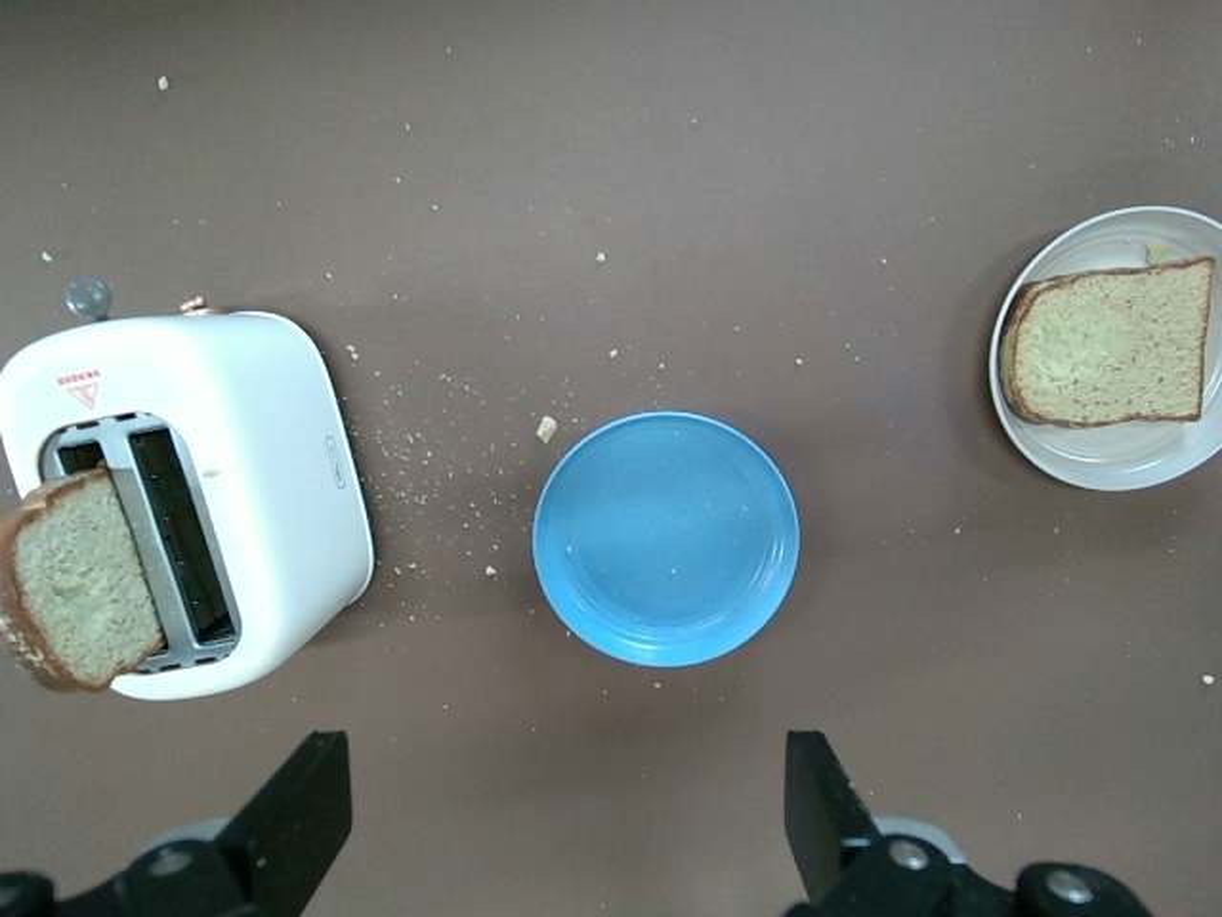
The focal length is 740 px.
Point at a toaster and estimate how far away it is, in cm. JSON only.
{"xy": [210, 411], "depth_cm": 40.2}
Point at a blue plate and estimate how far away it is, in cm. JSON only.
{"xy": [669, 514], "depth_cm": 56.2}
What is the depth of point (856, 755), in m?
0.61
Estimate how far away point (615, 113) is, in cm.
51.3
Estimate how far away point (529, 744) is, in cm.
61.2
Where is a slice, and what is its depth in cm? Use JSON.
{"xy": [1100, 344], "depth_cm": 51.4}
